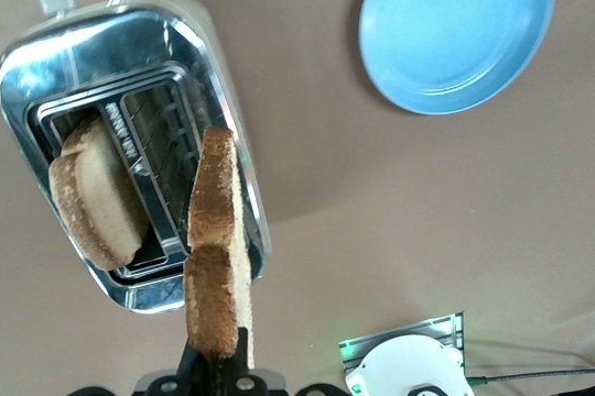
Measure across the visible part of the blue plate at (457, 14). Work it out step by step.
Physical size: about 20.2 cm
Edges: (359, 18), (550, 18)
Apparent size = 550 - 359 = 191 px
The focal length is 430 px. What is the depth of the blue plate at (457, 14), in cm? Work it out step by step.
Distance from the camera = focal length * physical size / apparent size = 430 * 20.2 / 191 = 45.5 cm
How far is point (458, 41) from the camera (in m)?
0.460
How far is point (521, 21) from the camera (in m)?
0.450
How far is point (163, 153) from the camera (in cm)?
34.2
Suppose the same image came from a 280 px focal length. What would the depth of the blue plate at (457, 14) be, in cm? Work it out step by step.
Distance from the camera = focal length * physical size / apparent size = 280 * 20.2 / 191 = 29.6 cm
